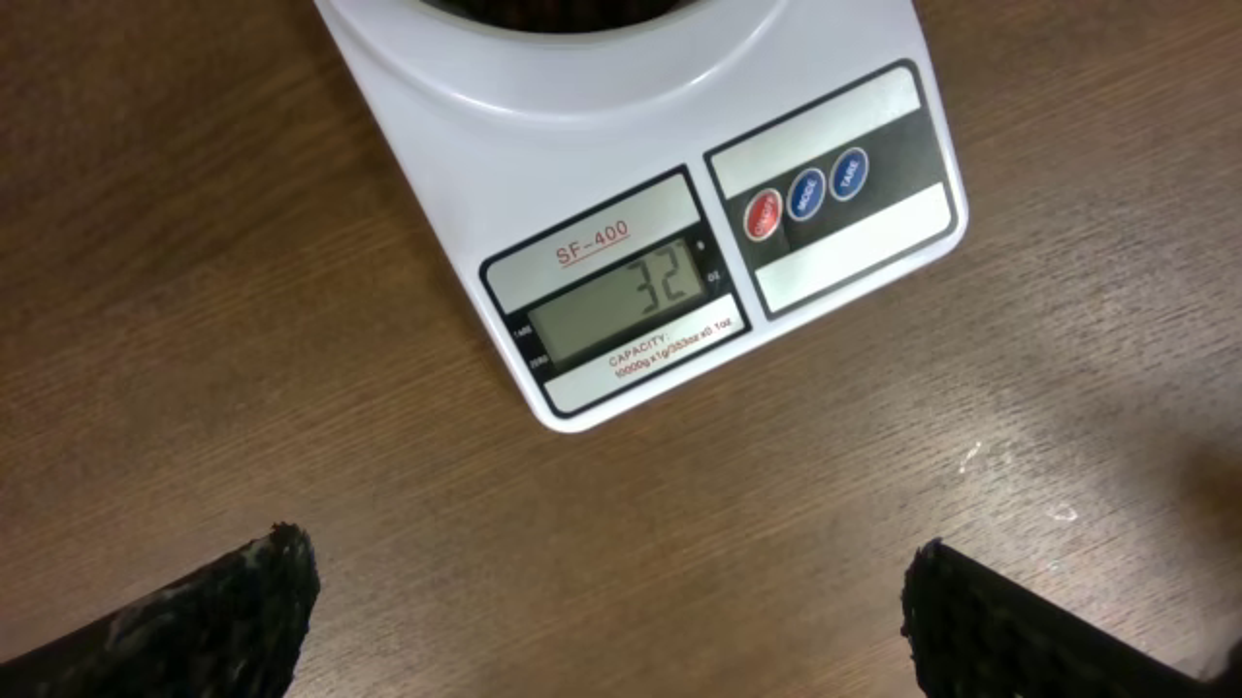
Q: From the white scale at pixel (684, 175) to the grey display at pixel (653, 284): what is the 3D move in camera-relative left/right, up/down and forward/back?
Options: 9 millimetres left; 31 millimetres up; 8 millimetres forward | 9 millimetres left; 31 millimetres down; 8 millimetres forward
A: 9 millimetres left; 31 millimetres down; 8 millimetres forward
Q: Given a 7 millimetres finger opening, is the grey display narrow enough?
Options: No | Yes
A: No
